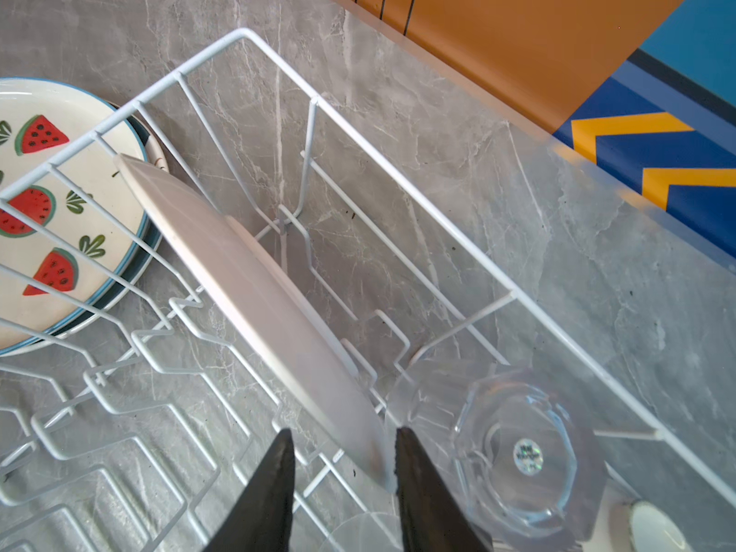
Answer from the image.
Which is at a greater distance from the camera, point (378,515) or point (376,128)?
A. point (378,515)
B. point (376,128)

B

At what distance from the camera does point (520,93) appear?
A. 20.2 cm
B. 34.7 cm

B

If I'm looking through this camera, how far away is point (505,376)?
A. 15.0 cm
B. 56.2 cm
C. 29.0 cm

A

Camera-to-point (686,487) range?
A. 26.3 cm
B. 16.5 cm
C. 10.3 cm
D. 6.5 cm

A

please estimate depth for point (571,527)
A. 6.3 cm
B. 13.7 cm

B

Looking at this photo, what's the depth of point (347,324)?
A. 53.6 cm
B. 25.4 cm
C. 113.3 cm

B

distance point (347,324) and point (520,93)
A. 146.3 cm
B. 66.6 cm
C. 30.3 cm

C

